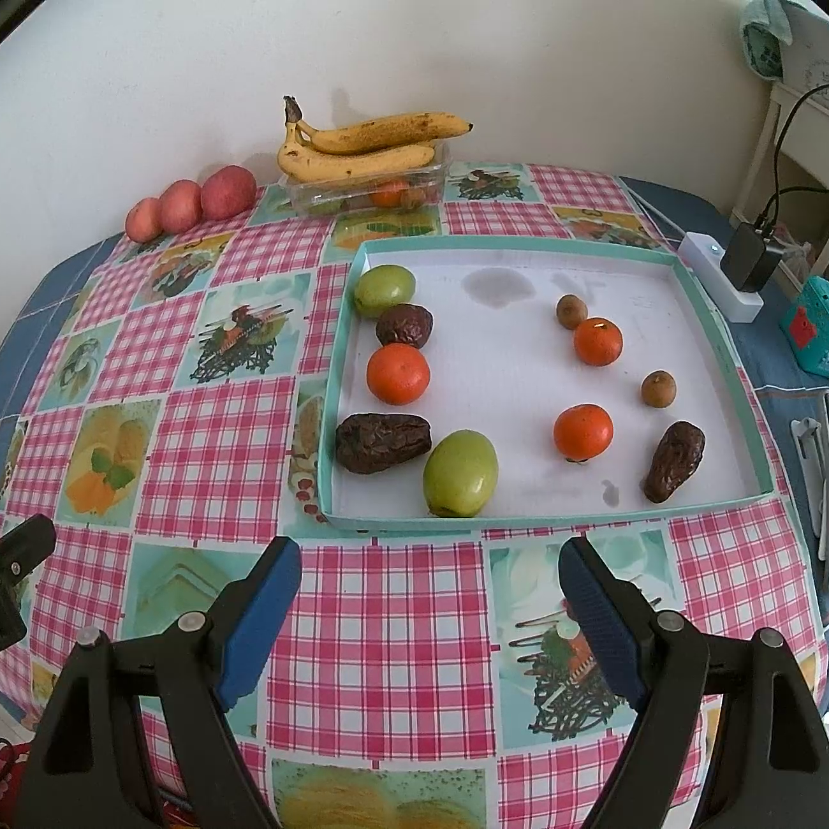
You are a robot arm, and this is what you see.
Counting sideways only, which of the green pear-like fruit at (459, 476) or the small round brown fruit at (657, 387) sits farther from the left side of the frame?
The small round brown fruit
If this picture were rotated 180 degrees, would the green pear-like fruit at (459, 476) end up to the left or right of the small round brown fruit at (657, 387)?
Right
